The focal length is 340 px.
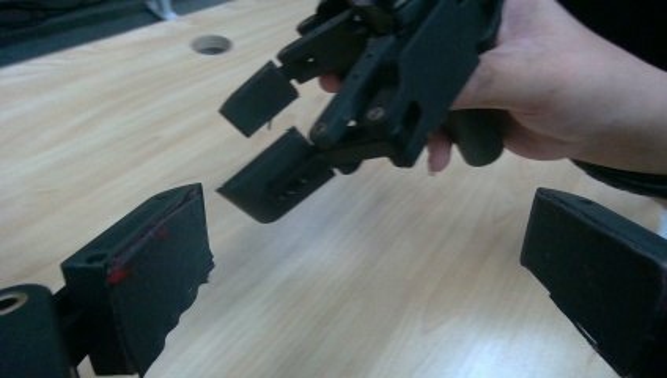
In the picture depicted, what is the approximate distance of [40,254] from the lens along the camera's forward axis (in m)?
0.234

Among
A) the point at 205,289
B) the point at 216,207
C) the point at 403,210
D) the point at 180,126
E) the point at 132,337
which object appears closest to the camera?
the point at 132,337

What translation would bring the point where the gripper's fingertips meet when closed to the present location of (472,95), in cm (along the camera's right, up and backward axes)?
(4.6, 4.5, -2.2)

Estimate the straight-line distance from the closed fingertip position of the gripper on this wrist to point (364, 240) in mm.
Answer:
166

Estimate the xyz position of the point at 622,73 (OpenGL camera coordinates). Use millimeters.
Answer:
(124, 50, -146)

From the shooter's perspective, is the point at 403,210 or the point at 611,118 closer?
the point at 611,118

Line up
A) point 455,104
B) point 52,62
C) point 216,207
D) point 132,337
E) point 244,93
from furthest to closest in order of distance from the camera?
point 52,62 → point 216,207 → point 244,93 → point 455,104 → point 132,337

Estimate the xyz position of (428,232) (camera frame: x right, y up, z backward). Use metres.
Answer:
(0.080, -0.036, -0.289)

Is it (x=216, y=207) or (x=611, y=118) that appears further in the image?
(x=216, y=207)

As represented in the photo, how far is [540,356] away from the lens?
23.4cm

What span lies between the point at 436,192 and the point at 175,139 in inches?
9.81

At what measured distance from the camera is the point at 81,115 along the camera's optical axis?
0.324m

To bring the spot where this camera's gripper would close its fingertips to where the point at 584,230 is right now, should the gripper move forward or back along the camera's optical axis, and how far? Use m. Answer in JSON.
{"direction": "back", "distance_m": 0.042}

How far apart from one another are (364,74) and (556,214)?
0.074 meters

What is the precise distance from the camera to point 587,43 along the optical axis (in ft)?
0.480

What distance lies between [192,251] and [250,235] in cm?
18.7

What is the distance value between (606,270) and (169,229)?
9.0 centimetres

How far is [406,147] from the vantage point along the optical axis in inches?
4.43

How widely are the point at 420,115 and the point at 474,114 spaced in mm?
75

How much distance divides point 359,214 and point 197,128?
0.180 metres

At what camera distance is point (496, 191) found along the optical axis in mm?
330

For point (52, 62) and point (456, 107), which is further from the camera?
point (52, 62)

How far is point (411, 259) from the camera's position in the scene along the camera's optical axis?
0.270m

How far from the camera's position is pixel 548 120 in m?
0.152

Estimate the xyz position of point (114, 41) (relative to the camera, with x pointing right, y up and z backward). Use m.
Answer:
(-0.265, 0.178, -0.409)

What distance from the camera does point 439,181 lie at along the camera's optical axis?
1.076 ft

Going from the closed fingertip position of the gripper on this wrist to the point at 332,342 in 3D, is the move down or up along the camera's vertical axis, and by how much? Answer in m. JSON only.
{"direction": "down", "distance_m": 0.092}
